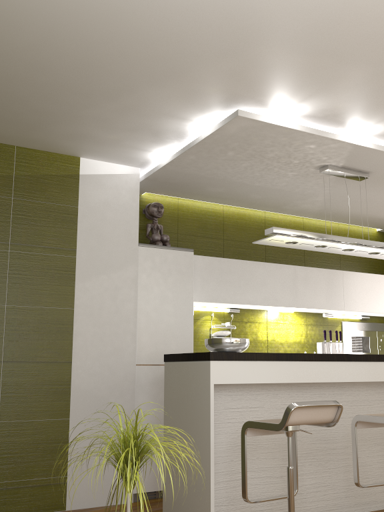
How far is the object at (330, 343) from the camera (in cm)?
630.3
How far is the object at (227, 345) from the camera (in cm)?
411.7
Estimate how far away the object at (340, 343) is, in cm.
637.3
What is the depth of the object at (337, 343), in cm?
634.8
